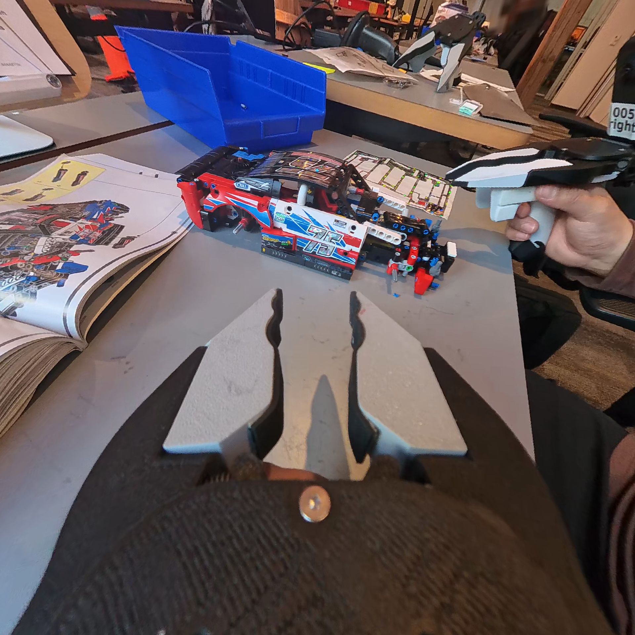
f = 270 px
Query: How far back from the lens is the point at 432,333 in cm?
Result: 23.9 cm
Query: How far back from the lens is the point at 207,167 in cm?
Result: 28.5 cm
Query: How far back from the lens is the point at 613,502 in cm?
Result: 24.3 cm
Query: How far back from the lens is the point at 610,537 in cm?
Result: 22.5 cm
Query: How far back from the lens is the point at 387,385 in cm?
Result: 7.9 cm
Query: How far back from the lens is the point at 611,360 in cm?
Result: 121.2 cm
